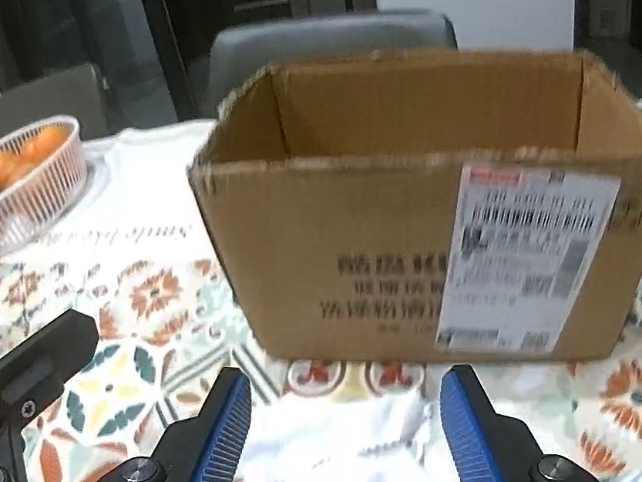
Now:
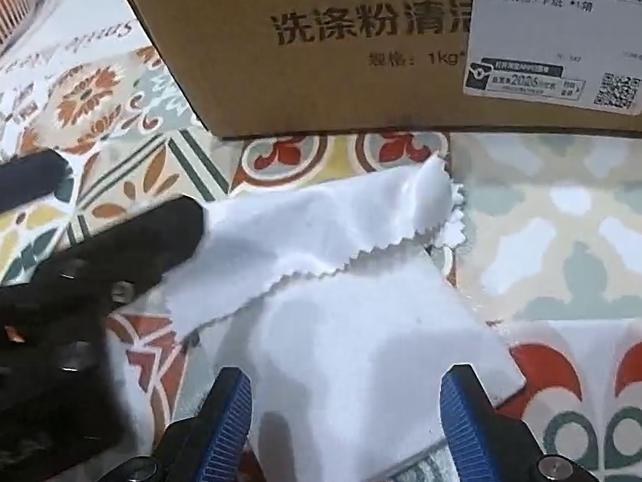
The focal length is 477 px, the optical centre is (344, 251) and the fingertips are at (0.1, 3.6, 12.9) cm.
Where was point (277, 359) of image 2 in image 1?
out of view
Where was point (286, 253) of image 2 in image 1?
[320, 446]
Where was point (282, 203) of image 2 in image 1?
[318, 414]
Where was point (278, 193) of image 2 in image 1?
[314, 405]
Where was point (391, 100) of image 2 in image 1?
[389, 348]
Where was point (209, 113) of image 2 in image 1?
[266, 341]
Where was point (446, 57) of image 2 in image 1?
[425, 329]
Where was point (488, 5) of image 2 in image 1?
[451, 304]
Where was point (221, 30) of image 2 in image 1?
[285, 303]
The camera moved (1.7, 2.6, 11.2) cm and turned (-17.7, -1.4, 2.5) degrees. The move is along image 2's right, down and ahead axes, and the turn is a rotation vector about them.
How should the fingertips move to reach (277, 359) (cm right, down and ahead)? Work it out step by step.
Same point in image 1: out of view, so can't triangulate
Estimated depth ≈ 14.8 cm
Right of the camera = (x - centre x) × depth / focal length = (277 - 344) × 14.8 / 477 = -2.1 cm
Down from the camera = (y - centre y) × depth / focal length = (359 - 251) × 14.8 / 477 = 3.4 cm
Offset = (right, down, depth) - fingertips = (-2.1, 3.4, 14.8) - (0.1, 3.6, 12.9) = (-2.2, -0.2, 1.9) cm
Would the fingertips close on that exact spot? no
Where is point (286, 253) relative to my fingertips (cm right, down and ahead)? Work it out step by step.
Same point in image 1: (320, 446)
Lens distortion: small
Corrected for the turn = (320, 446) rotated by (17.7, 1.4, -2.5) degrees = (338, 289)
Shift in x = 338 - 286 = 52 px
Pixels from centre = 338 - 344 = -6 px
Depth = (focal length × move right - pixels from centre × move ahead) / shift = (477 × 1.7 - (-6) × 11.2) / 52 = (810.9 - (-67.2)) / 52 = 878.1 / 52 = 16.9 cm
Right of the camera = (x - centre x) × depth / focal length = (286 - 344) × 16.9 / 477 = -2.1 cm
Down from the camera = (y - centre y) × depth / focal length = (253 - 251) × 16.9 / 477 = 0.1 cm
Offset = (right, down, depth) - fingertips = (-2.1, 0.1, 16.9) - (0.1, 3.6, 12.9) = (-2.2, -3.5, 4.0) cm
Would the fingertips close on that exact spot? no
